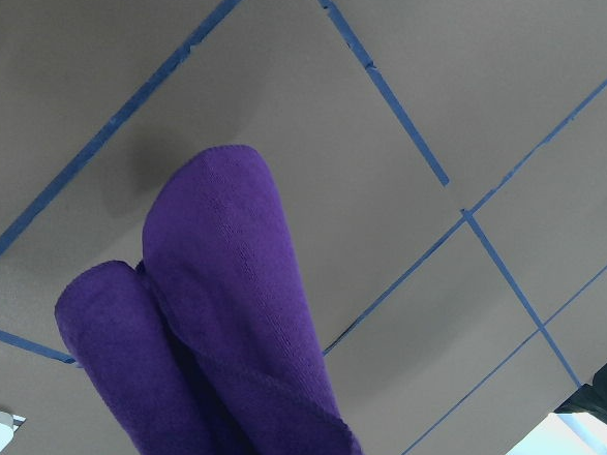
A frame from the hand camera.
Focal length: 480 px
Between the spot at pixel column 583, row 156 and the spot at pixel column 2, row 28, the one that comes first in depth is the spot at pixel column 2, row 28.
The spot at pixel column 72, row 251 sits 40.6 centimetres from the camera.
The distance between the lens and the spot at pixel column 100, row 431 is 52.5 centimetres.
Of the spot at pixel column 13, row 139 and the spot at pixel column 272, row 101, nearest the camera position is the spot at pixel column 13, row 139.
